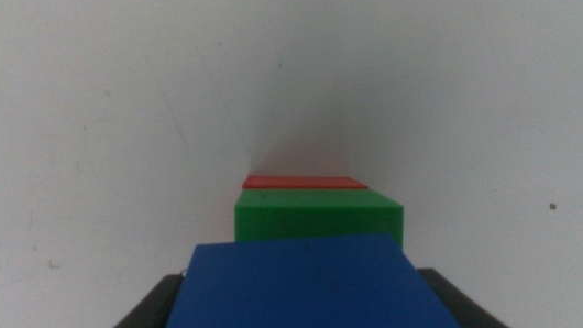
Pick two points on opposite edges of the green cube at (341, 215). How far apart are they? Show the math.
Actual span ≈ 5.2 cm
Edge pixels: (235, 212), (401, 218)
Apparent span = √((401 − 235)² + (218 − 212)²) = 166 px
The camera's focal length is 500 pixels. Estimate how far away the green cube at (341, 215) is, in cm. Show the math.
Depth = focal length × actual span ÷ apparent span = 500 × 5.2 ÷ 166 = 15.7 cm
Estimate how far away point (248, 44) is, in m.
0.24
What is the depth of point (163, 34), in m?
0.24
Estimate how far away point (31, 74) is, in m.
0.24
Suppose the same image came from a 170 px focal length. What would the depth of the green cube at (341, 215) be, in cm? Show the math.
Depth = focal length × actual span ÷ apparent span = 170 × 5.2 ÷ 166 = 5.3 cm
